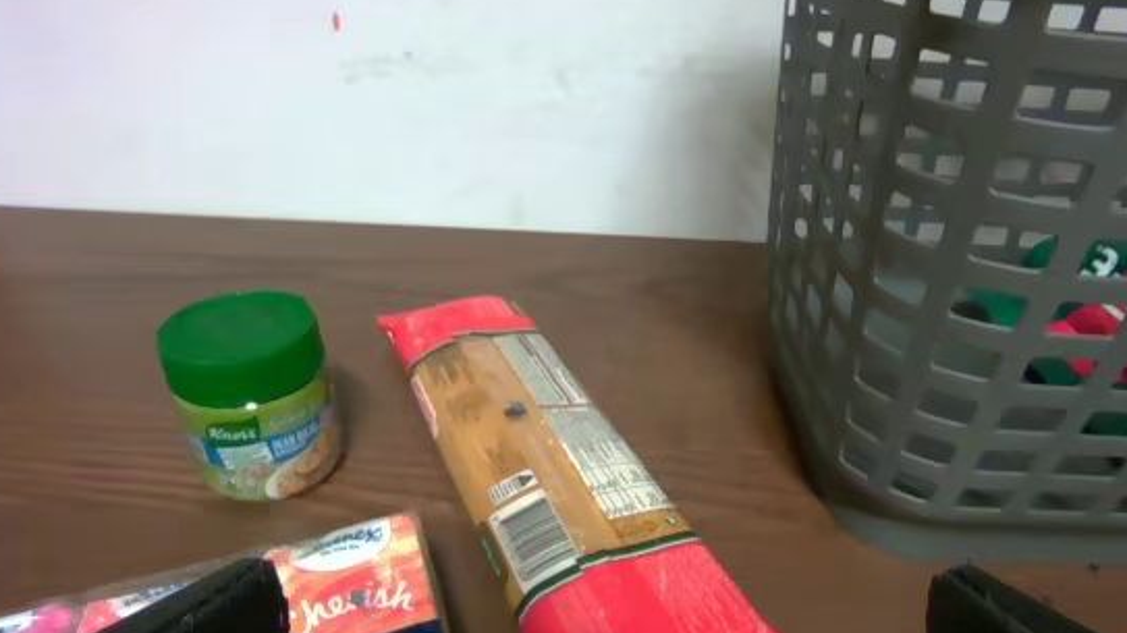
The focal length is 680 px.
the red pasta packet z distance from camera = 29.0cm
Euclidean the red pasta packet at (559, 503)–the jar at (250, 391) = 14.0cm
length of the jar = 10.0cm
